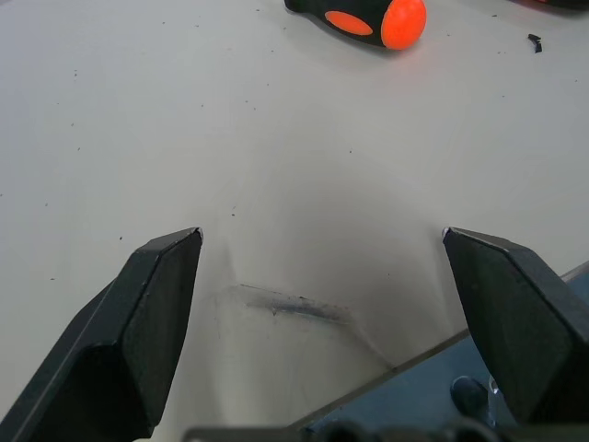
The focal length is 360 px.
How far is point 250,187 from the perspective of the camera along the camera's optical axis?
131 millimetres

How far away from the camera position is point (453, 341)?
9.7cm

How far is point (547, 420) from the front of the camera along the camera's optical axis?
0.204ft

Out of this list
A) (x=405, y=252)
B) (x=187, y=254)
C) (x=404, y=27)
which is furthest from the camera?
(x=404, y=27)

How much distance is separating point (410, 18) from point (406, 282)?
110 millimetres

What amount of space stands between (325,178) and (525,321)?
7.6cm

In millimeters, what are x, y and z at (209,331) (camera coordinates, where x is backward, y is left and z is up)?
(-108, 25, -33)

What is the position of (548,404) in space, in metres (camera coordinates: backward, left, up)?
(-0.063, -0.045, -0.032)

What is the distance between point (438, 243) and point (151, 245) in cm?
8.1

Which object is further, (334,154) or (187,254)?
(334,154)

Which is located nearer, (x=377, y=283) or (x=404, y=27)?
(x=377, y=283)

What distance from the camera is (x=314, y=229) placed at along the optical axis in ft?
0.39

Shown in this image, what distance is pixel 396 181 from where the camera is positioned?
122 mm

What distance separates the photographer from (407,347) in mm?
98

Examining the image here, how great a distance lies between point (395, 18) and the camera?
14.7cm

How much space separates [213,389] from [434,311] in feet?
0.21

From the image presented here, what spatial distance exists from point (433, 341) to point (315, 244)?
4.4cm

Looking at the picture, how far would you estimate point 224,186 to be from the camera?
5.25 inches

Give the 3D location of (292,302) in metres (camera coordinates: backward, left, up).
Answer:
(-0.108, 0.000, -0.024)

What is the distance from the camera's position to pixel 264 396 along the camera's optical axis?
0.320ft

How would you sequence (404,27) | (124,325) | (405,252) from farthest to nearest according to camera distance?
1. (404,27)
2. (405,252)
3. (124,325)

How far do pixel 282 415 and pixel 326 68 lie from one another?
13.8 cm

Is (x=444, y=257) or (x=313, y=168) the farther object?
(x=313, y=168)
